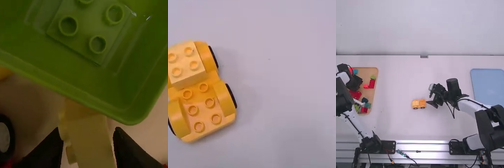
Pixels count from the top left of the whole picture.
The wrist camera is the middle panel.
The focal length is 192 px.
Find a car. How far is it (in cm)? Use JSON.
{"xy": [202, 114], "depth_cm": 17.1}
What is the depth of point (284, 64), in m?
0.220
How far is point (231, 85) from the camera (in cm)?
20.6
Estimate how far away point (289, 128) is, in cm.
18.7
